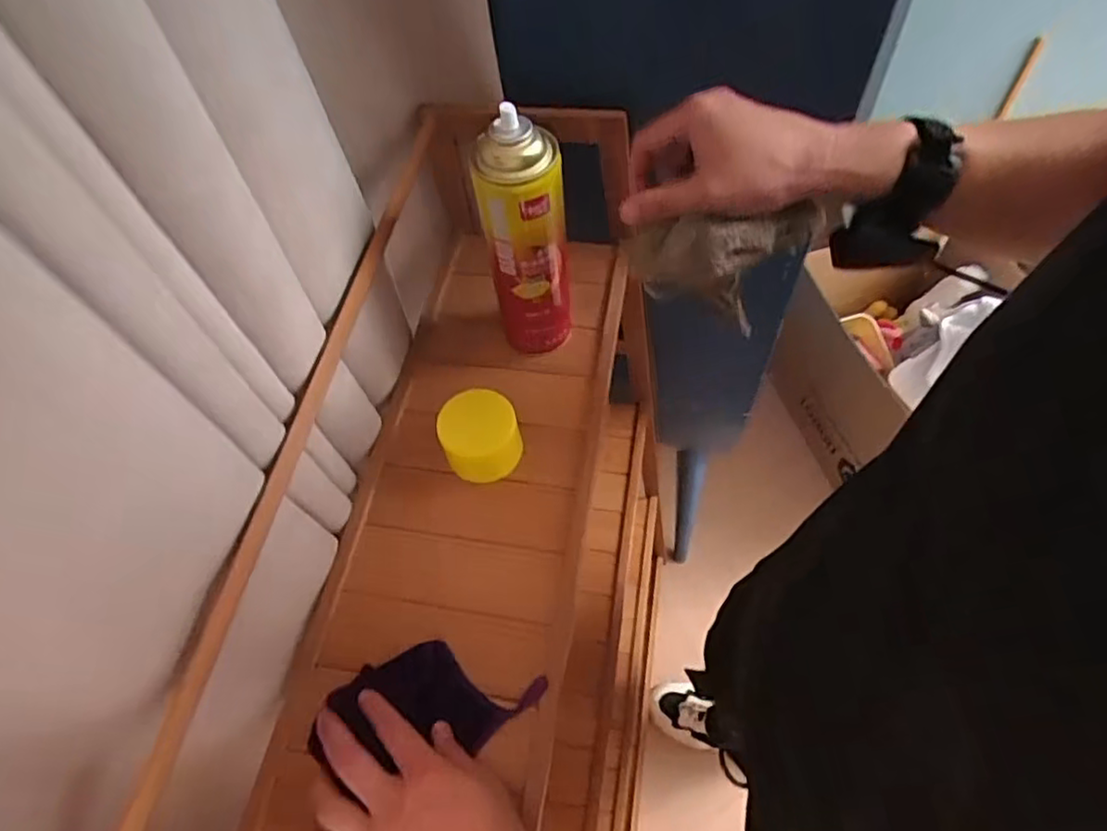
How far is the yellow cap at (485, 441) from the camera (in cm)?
58.5
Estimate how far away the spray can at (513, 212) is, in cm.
57.1
